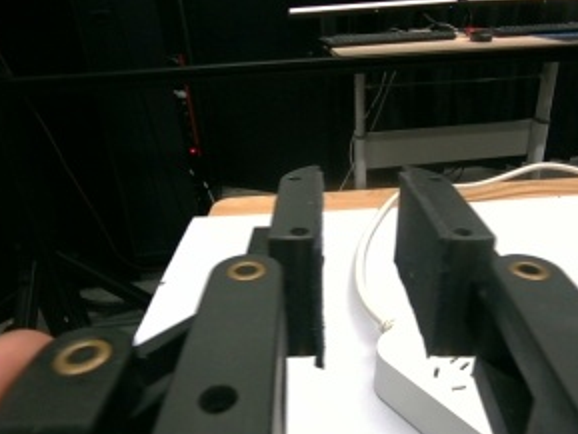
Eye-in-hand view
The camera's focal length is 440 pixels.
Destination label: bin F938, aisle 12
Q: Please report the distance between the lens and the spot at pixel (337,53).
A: 1264 millimetres
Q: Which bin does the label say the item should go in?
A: Bin F938
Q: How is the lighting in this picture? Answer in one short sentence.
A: The tabletop is bright while the background is very dark.
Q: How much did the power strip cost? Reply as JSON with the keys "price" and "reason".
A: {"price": null, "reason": "The price can't be told from the photo."}
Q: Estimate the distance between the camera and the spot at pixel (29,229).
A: 1205 millimetres
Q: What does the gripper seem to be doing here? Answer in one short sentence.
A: It seems to be held open over a white power strip on a table, perhaps to work with it.
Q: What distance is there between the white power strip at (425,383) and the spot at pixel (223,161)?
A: 1894 millimetres
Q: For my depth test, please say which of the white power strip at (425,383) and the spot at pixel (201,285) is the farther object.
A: the spot at pixel (201,285)
